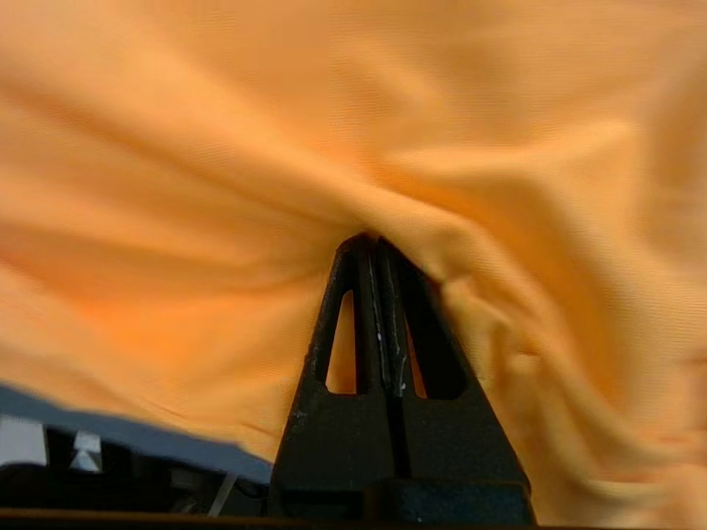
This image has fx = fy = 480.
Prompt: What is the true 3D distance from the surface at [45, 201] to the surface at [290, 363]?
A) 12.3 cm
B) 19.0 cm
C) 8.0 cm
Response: C)

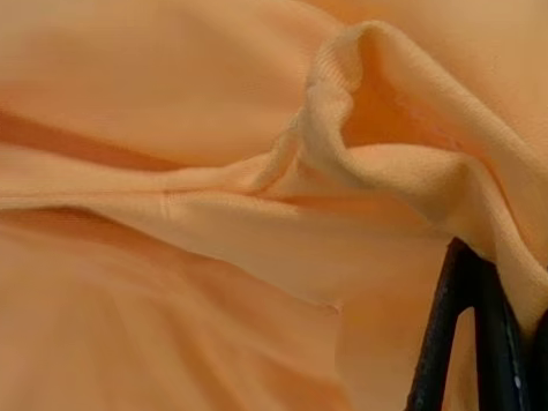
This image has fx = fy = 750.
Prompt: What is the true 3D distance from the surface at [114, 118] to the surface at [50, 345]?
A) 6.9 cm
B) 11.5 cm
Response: A)

